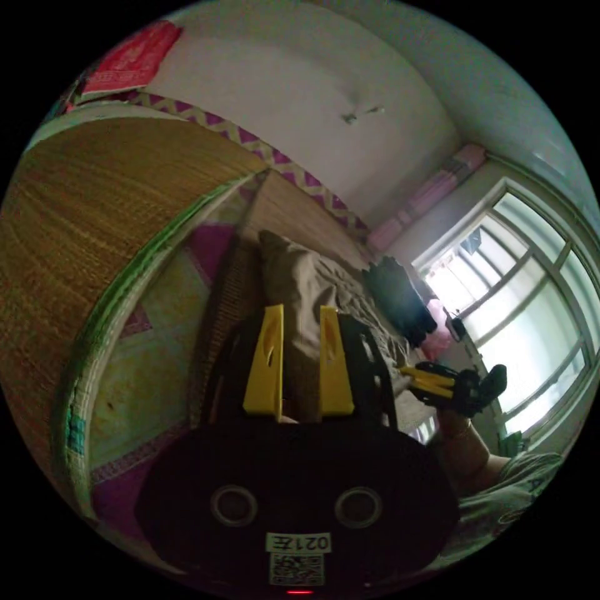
- At what distance from the camera does the spot at [375, 247] appear (metres)? No need to be exact.
= 2.0
- At what distance from the camera does the spot at [404, 174] appear (metres)? No need to be exact.
= 1.5
- At what distance from the camera does the spot at [409, 192] appear (metres)? No need to be exact.
= 1.7
- At what distance from the camera does the spot at [238, 190] appear (metres)? No need to be exact.
= 0.5
- At what distance from the camera does the spot at [429, 246] appear (metres)? No need to be exact.
= 1.5
